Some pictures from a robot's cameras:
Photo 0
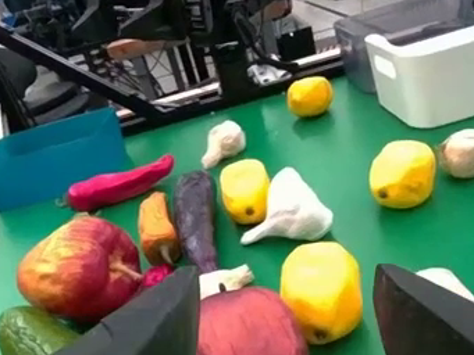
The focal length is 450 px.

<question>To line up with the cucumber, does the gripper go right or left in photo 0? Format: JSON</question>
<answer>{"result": "left"}</answer>
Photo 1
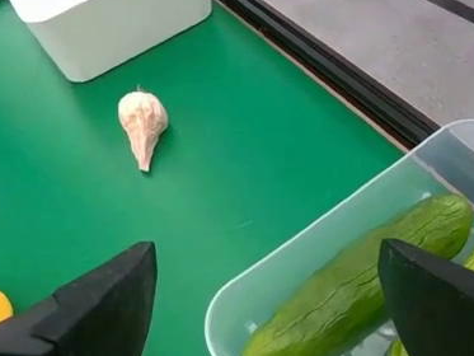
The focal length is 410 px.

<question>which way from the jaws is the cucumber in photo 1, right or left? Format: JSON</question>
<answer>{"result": "right"}</answer>
